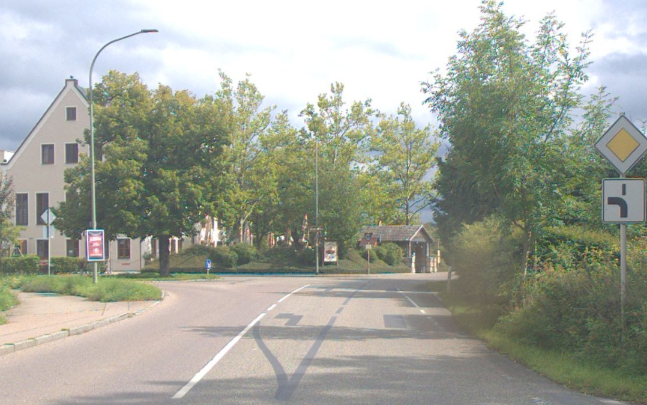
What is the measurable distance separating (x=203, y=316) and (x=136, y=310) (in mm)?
3660

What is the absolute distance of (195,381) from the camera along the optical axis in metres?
12.2

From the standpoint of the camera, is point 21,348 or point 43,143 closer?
point 21,348

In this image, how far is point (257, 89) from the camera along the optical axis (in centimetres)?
7559

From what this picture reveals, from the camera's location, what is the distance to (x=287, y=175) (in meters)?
77.5

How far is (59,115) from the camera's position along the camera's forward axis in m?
76.3

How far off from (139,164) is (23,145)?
2638 cm

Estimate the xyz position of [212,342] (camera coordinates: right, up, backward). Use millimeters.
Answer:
(-2092, -2495, -18197)

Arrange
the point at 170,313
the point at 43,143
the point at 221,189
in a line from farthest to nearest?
1. the point at 43,143
2. the point at 221,189
3. the point at 170,313

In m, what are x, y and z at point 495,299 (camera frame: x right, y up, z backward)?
(3.92, -2.10, -21.91)

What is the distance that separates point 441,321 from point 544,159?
6.14 meters

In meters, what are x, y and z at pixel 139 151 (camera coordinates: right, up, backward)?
(-10.20, 2.65, -54.55)

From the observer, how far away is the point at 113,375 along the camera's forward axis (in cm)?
1272

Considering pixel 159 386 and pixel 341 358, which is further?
pixel 341 358

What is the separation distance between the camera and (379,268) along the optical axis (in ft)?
241

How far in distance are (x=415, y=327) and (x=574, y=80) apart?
646 centimetres

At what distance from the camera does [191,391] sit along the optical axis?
11444 millimetres

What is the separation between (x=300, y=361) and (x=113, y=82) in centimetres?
4541

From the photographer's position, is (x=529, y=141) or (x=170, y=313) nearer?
(x=529, y=141)

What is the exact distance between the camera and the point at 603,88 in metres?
20.7

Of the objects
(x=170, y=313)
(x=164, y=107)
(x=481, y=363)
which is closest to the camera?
(x=481, y=363)

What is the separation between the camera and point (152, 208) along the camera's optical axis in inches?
2270

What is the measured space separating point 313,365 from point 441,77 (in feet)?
26.5
